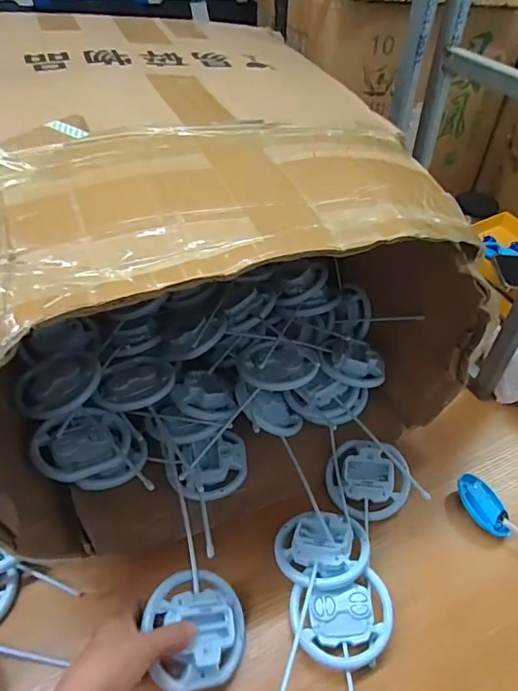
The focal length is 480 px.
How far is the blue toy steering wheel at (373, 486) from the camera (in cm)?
60.0
